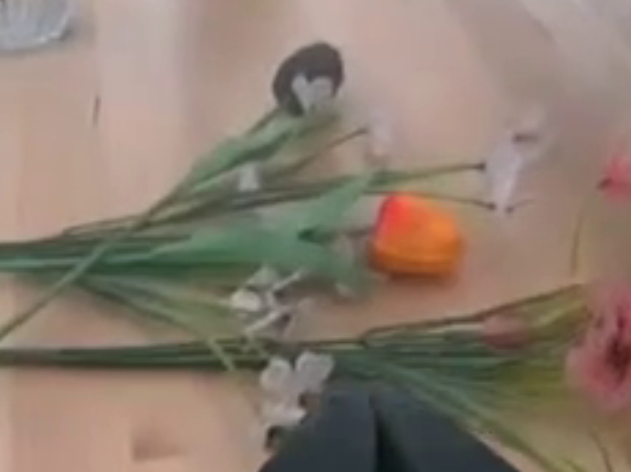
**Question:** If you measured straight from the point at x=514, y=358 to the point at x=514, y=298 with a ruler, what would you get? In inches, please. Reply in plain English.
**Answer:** The point at x=514, y=358 and the point at x=514, y=298 sit about 2.3 in from each other.

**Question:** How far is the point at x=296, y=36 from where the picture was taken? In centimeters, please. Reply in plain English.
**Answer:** The estimated depth of the point at x=296, y=36 from the camera is 58.2 cm.

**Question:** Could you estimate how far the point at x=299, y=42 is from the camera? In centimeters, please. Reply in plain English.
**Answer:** In this image, the depth of the point at x=299, y=42 is roughly 57.9 cm.

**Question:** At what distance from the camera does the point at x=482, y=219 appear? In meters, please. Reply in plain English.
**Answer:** The point at x=482, y=219 has a depth from the camera of 0.449 m.

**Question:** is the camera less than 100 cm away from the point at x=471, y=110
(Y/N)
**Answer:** Y

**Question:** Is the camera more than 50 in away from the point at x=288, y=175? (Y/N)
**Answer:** N

